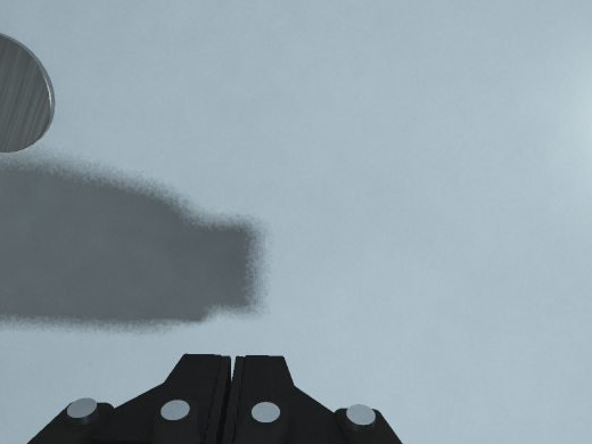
For this image, determine the depth of pixel x=576, y=164. Measure in mm.
=> The estimated depth of pixel x=576, y=164 from the camera is 106 mm.
Work out how far pixel x=435, y=177 is from pixel x=465, y=276. Measure in mm.
=> The estimated distance from pixel x=465, y=276 to pixel x=435, y=177 is 25 mm.
pixel x=420, y=97 vs pixel x=173, y=335, which is further away
=> For pixel x=420, y=97 versus pixel x=173, y=335, the deeper object is pixel x=173, y=335.
Need depth of pixel x=526, y=221 from the camera. Measure in mm.
=> In this image, the depth of pixel x=526, y=221 is roughly 111 mm.
How much distance separates the camera from pixel x=435, y=177? Measure in mm.
=> The distance from the camera to pixel x=435, y=177 is 108 mm.
Let me know the depth of pixel x=73, y=115. Measure in mm.
=> The picture puts pixel x=73, y=115 at a depth of 104 mm.
Find the depth of pixel x=465, y=276. Measure in mm.
=> The camera sees pixel x=465, y=276 at a depth of 117 mm.
Next, the distance between pixel x=420, y=97 and pixel x=73, y=115. Measure in mm.
=> The real-world distance between pixel x=420, y=97 and pixel x=73, y=115 is approximately 72 mm.
